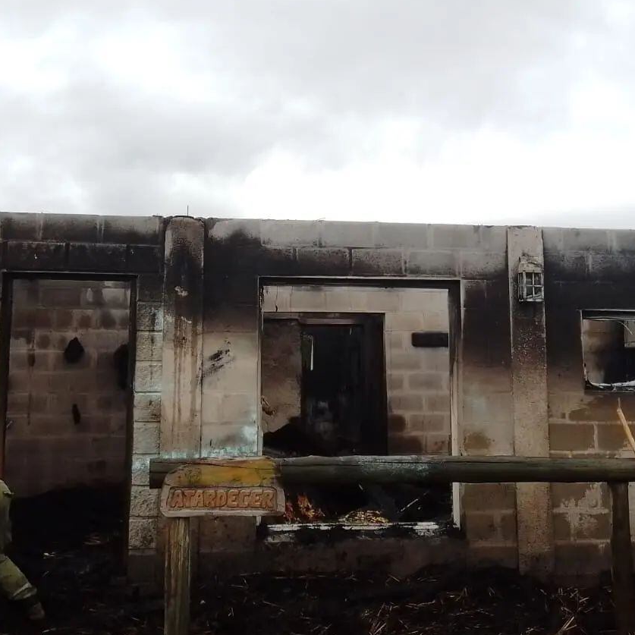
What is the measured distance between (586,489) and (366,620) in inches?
81.9

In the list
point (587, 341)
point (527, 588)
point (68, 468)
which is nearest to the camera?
point (527, 588)

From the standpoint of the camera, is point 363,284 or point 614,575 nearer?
point 614,575

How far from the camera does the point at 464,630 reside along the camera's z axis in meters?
5.27

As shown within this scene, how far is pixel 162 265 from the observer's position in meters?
6.17

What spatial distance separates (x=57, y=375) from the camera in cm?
933

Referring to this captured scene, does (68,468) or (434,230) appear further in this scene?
(68,468)

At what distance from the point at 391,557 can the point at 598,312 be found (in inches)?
97.3

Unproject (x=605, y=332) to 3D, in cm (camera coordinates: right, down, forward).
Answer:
(401, 21, 1163)

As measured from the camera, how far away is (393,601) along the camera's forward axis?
5.73 metres

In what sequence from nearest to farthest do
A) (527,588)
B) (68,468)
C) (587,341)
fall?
(527,588) → (68,468) → (587,341)

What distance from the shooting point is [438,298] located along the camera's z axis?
10673 mm

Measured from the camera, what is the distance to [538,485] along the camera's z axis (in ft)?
20.6

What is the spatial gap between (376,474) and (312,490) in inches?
193

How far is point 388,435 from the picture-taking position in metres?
10.6

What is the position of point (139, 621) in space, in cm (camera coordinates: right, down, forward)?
(-114, 193, 545)

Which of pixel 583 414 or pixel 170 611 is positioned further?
pixel 583 414

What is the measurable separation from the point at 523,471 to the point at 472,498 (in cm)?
155

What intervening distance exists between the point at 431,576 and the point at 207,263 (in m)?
2.80

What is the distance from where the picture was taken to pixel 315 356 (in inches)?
567

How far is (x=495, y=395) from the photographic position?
6391mm

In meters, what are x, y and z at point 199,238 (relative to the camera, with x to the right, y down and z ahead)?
(-0.87, -0.59, 6.19)

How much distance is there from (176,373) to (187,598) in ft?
6.19
